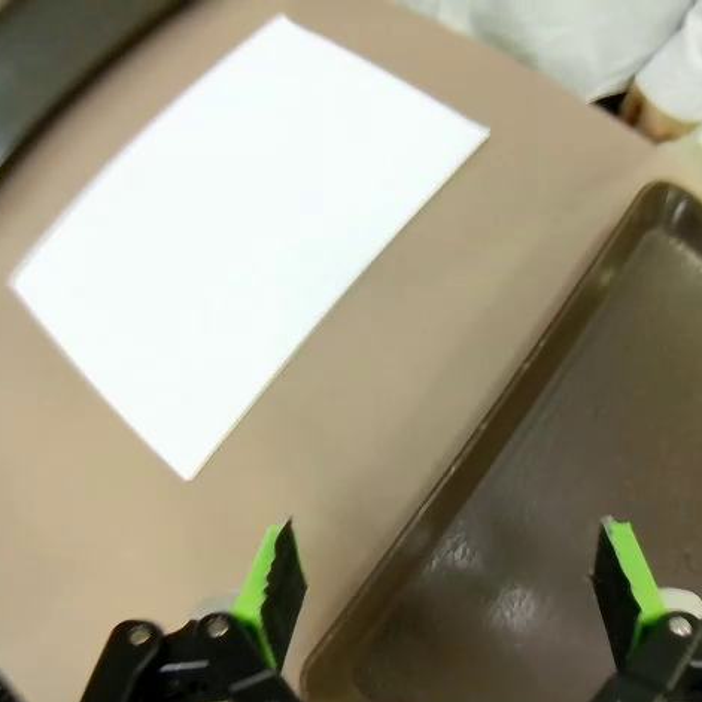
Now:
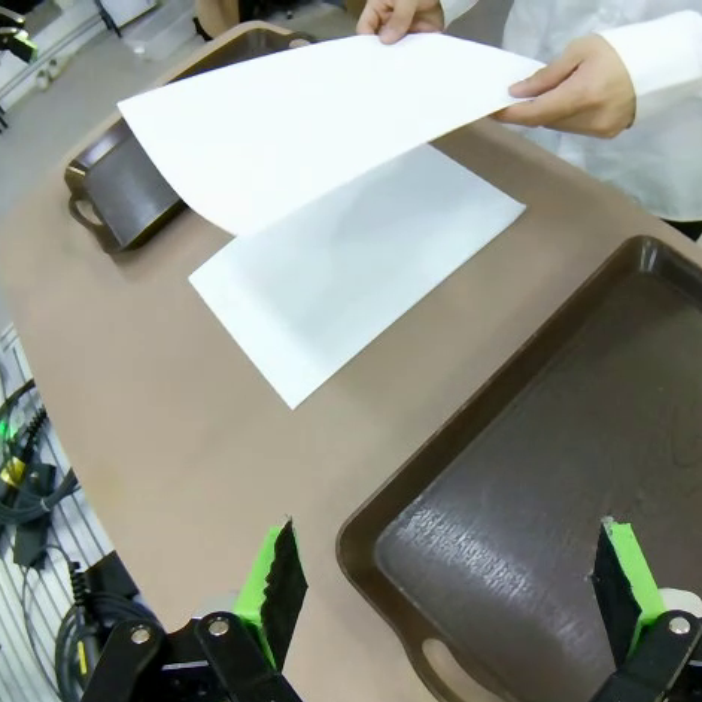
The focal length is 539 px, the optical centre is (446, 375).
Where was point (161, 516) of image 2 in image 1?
[49, 642]
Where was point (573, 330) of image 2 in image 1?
[583, 322]
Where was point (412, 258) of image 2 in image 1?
[331, 220]
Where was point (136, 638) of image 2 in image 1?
on the gripper
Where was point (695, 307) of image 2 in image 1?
out of view
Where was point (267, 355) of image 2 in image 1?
[134, 394]
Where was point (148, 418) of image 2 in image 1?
out of view
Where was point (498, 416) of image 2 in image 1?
[494, 464]
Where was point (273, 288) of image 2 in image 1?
[129, 284]
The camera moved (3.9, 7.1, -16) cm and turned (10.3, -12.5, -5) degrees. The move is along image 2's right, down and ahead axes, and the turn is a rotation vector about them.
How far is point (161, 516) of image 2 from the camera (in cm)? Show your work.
Match in image 1: (49, 642)
Lens distortion: too large to triangulate
Estimated depth: about 42.5 cm
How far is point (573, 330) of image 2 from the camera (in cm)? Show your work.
Match in image 1: (583, 322)
Lens distortion: small
Corrected for the turn = (583, 322) rotated by (-10.3, 12.5, 5) degrees = (718, 438)
Shift in x = 718 - 573 = 145 px
Pixels from centre = 718 - 446 = 272 px
Depth = (focal length * move right - pixels from centre * move ahead) / shift = (539 * 3.9 - 272 * (-16)) / 145 = (2102.1 - (-4352)) / 145 = 6454.1 / 145 = 44.5 cm
